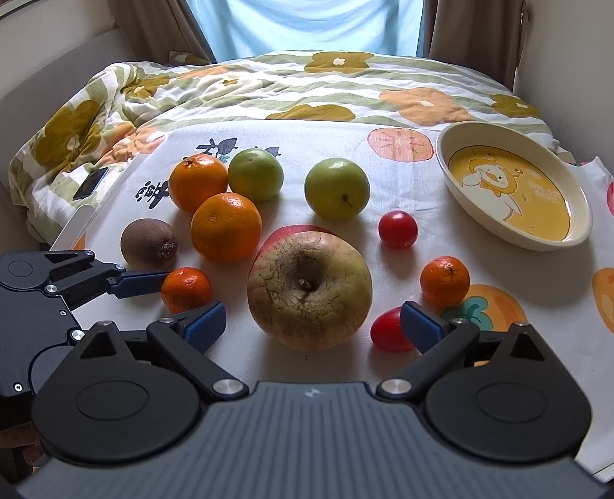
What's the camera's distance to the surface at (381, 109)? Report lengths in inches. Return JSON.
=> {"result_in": 28.6}
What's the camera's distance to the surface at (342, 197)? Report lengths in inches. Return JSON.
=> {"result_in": 8.7}
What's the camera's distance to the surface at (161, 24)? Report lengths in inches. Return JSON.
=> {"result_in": 45.1}
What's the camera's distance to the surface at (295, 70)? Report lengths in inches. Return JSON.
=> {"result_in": 39.5}
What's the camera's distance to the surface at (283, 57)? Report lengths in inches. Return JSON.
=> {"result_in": 42.3}
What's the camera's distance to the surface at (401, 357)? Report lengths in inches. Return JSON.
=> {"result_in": 6.6}
